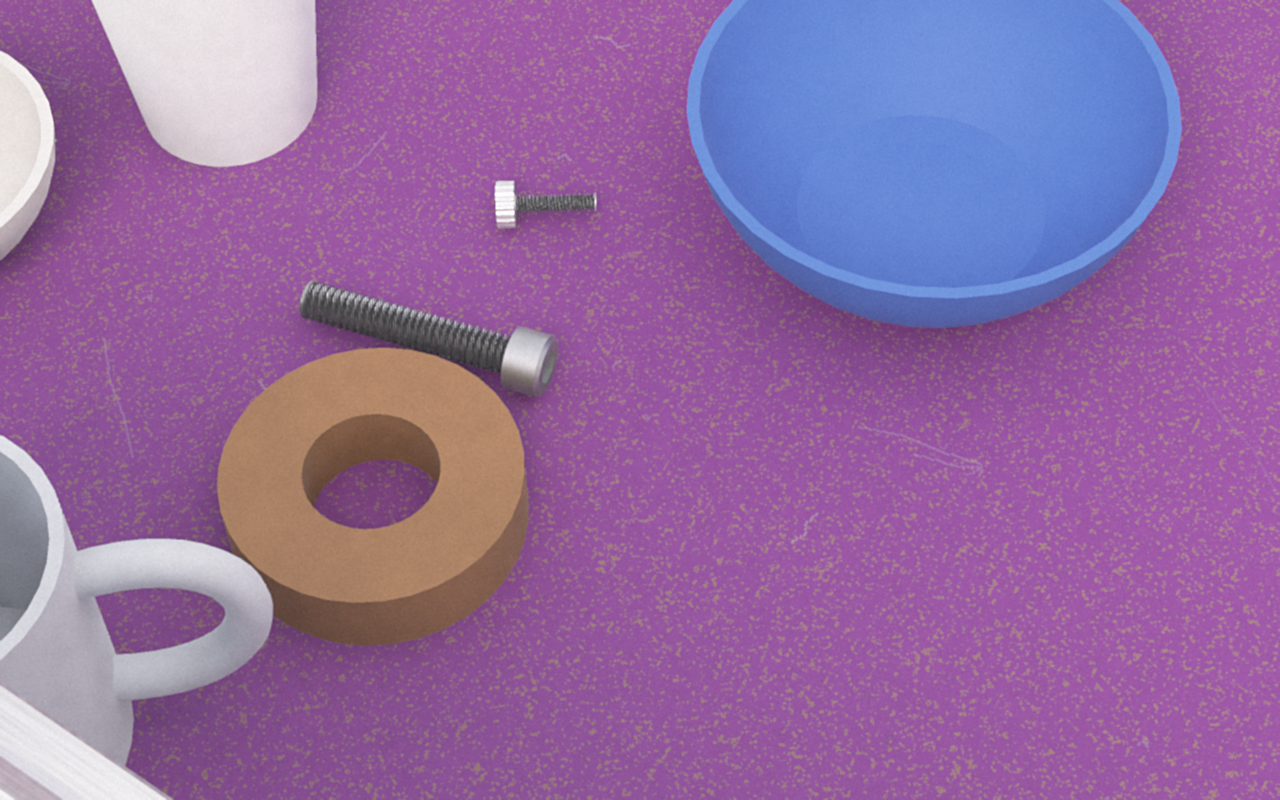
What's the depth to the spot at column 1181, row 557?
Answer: 57.6 cm
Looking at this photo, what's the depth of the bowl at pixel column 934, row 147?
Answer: 64.6 cm
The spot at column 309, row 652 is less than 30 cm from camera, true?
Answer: Nope
